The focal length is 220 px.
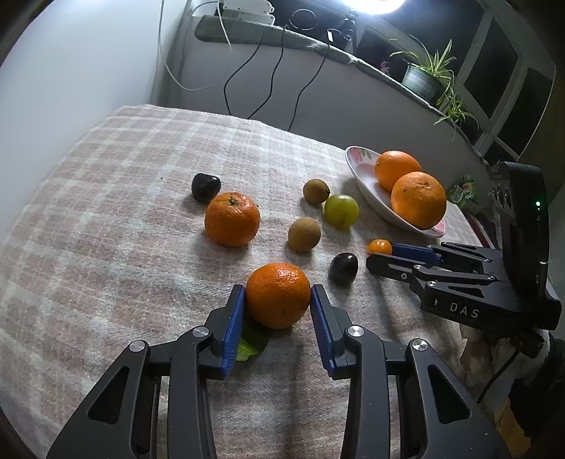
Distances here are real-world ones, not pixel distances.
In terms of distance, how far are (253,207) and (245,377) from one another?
0.11 m

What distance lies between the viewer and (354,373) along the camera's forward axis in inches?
2.55

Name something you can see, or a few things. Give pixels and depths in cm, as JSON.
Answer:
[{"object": "plaid cloth", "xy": [117, 198], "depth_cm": 14.3}, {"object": "green leaf", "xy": [248, 348], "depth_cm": 10.6}, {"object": "potted plant", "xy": [423, 79], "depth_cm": 47.1}]

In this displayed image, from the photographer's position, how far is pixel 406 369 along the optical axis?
0.06 metres

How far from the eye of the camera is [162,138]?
0.21 m

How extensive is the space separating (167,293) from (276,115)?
1.888 ft

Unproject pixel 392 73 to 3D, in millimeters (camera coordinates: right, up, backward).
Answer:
(701, 995, -926)

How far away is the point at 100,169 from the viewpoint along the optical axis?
0.15 m

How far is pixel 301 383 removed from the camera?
104 mm

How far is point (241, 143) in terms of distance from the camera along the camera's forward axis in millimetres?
256

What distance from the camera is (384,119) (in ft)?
1.84

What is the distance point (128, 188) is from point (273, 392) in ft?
0.62

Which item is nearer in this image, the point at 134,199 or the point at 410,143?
the point at 134,199

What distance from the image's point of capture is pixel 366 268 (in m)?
0.18

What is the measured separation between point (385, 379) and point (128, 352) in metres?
0.09

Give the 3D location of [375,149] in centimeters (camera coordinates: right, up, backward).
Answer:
(33.0, 29.2, -64.7)

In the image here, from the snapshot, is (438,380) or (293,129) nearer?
(438,380)

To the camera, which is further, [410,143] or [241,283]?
[410,143]
